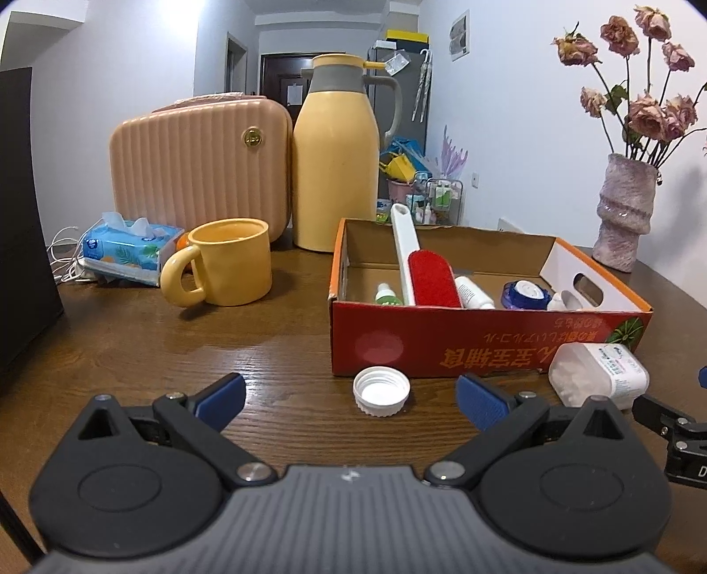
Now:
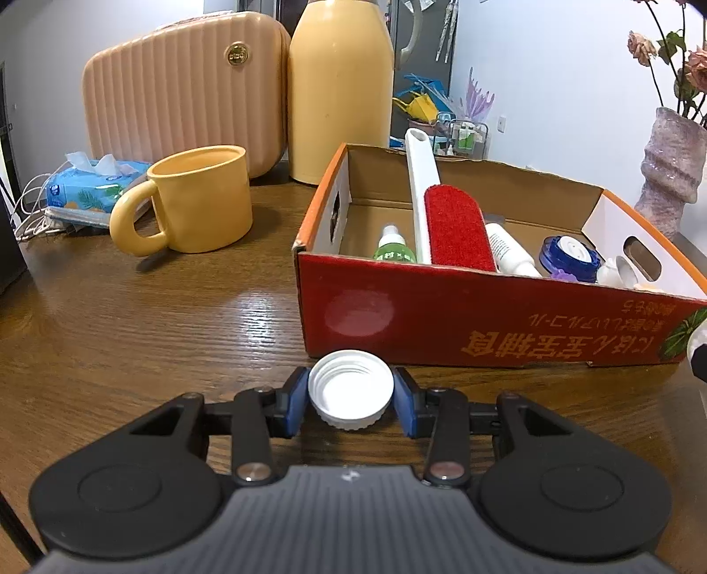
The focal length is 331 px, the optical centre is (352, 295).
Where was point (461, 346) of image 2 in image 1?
[439, 361]
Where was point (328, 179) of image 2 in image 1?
[339, 248]
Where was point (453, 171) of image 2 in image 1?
[429, 237]
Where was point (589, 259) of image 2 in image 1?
[541, 296]
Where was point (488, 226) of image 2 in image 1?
[457, 279]
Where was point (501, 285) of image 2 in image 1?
[464, 316]
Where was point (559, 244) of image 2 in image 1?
[516, 287]
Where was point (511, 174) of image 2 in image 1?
[476, 235]
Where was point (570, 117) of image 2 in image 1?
[537, 168]
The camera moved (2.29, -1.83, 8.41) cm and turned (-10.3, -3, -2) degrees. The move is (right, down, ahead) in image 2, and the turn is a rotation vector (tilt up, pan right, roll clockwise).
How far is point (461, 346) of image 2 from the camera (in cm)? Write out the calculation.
Match in image 1: (439, 361)
Lens distortion: small
Corrected for the turn = (439, 361) rotated by (10.3, 3, 2) degrees = (455, 304)
Shift in y = 304 - 346 = -42 px
Pixels from centre = 304 - 295 = 9 px
Depth = (focal length × move down - pixels from centre × move ahead) / shift = (331 × (-1.83) - 9 × 8.41) / (-42) = (-605.73 - 75.69) / (-42) = -681.42 / (-42) = 16.2 cm
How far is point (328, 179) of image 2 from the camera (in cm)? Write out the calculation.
Match in image 1: (339, 248)
Lens distortion: small
Corrected for the turn = (339, 248) rotated by (10.3, 3, 2) degrees = (359, 185)
Shift in x = 359 - 328 = 31 px
Pixels from centre = 359 - 352 = 7 px
Depth = (focal length × move right - pixels from centre × move ahead) / shift = (331 × 2.29 - 7 × 8.41) / 31 = (757.99 - 58.87) / 31 = 699.12 / 31 = 22.6 cm
